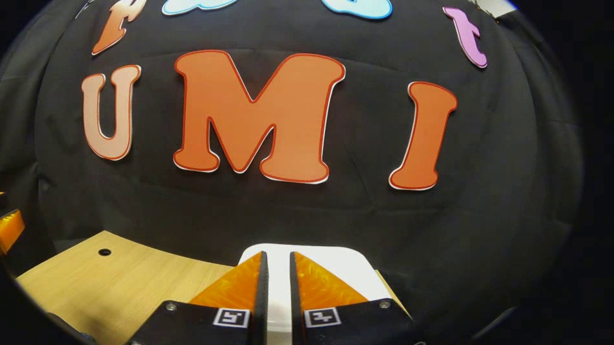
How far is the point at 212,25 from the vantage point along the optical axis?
298 millimetres

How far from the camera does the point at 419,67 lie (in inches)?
14.85

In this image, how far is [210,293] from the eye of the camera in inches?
3.33

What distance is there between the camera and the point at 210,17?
0.29m

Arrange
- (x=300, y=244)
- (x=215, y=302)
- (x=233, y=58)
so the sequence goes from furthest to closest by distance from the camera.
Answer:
(x=300, y=244), (x=233, y=58), (x=215, y=302)

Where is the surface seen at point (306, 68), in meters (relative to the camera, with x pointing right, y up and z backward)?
(0.005, 0.231, -0.358)

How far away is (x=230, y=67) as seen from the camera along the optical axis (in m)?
0.34

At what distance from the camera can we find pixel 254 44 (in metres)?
0.33

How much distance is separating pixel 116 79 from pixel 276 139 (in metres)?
0.47

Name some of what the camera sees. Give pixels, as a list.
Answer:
- light wooden table (120,287)

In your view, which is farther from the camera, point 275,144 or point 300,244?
point 300,244

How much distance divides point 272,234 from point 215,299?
445 mm

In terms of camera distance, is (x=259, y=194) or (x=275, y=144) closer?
(x=275, y=144)

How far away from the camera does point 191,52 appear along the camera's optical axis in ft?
1.03

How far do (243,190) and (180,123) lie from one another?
0.739 feet

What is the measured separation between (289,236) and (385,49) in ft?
1.85

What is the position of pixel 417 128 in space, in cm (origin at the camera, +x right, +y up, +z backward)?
(26.7, 11.3, -43.1)

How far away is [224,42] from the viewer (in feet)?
1.04
